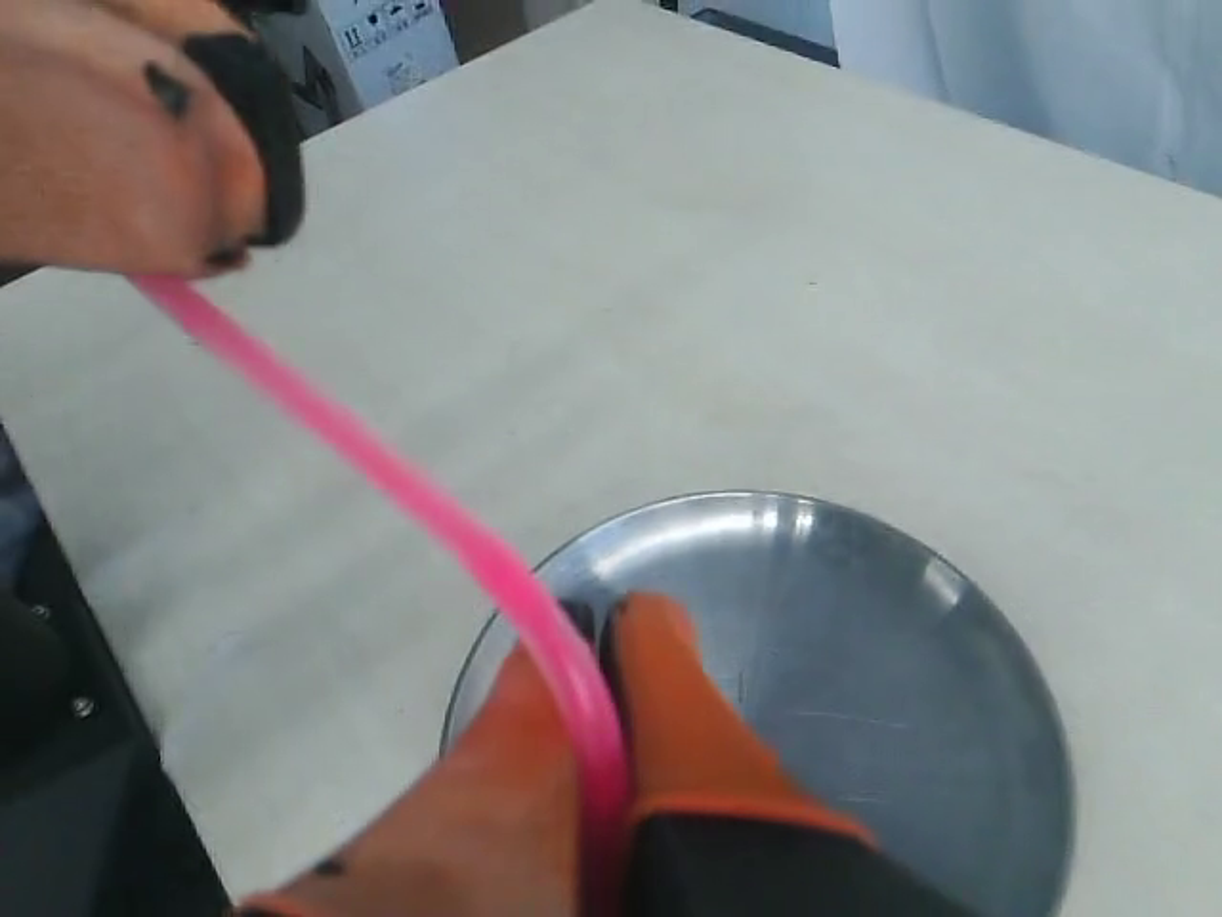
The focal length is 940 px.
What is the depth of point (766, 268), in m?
0.626
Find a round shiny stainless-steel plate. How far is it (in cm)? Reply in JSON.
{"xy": [898, 696], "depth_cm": 40.9}
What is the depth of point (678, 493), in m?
0.504
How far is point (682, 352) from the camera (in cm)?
58.2
